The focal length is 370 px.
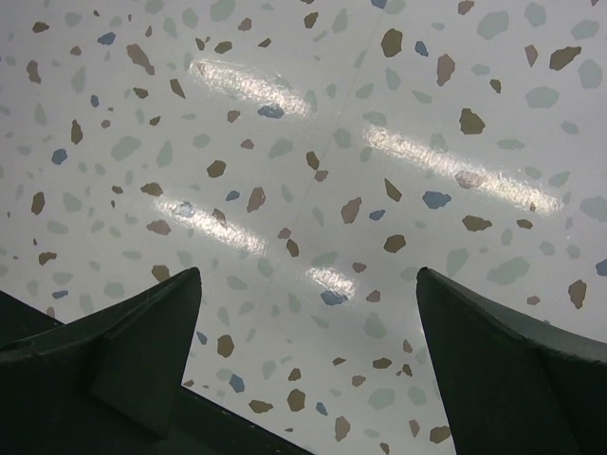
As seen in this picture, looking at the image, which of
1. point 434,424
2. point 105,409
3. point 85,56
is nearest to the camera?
point 105,409

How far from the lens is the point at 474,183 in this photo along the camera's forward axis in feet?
0.841

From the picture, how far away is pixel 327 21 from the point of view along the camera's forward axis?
0.263m

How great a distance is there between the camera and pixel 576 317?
252 millimetres

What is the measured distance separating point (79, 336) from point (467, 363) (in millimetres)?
97

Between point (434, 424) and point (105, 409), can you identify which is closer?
point (105, 409)

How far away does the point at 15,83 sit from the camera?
310 millimetres

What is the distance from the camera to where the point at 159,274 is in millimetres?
303

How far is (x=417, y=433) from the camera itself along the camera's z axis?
10.96 inches

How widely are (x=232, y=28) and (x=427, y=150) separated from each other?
0.169 meters

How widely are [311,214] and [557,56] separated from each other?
19.3 centimetres

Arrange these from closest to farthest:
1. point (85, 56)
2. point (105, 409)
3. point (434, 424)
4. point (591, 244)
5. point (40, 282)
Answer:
1. point (105, 409)
2. point (591, 244)
3. point (434, 424)
4. point (85, 56)
5. point (40, 282)

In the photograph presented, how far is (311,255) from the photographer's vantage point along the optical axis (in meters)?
0.280

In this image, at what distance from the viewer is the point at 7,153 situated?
1.042 feet

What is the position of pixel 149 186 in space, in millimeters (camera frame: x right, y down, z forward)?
(-130, -38, 298)

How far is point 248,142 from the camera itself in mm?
281

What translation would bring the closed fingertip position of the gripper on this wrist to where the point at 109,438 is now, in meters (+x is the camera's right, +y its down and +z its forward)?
(-0.044, 0.028, -0.067)

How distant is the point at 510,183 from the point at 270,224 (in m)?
0.172

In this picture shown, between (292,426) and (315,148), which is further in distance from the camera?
(292,426)

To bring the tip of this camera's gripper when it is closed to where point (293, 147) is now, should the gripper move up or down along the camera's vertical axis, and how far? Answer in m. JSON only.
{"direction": "up", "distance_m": 0.081}

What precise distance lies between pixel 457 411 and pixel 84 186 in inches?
12.56

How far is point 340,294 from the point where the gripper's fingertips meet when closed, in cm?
13.5

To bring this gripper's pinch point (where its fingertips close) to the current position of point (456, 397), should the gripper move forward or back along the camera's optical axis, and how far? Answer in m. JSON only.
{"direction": "back", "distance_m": 0.040}

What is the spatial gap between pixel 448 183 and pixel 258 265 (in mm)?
151

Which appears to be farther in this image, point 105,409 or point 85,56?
point 85,56

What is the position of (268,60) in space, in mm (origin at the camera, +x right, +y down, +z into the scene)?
(-31, -127, 273)

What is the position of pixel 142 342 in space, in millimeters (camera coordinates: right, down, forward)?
(-45, 29, 98)
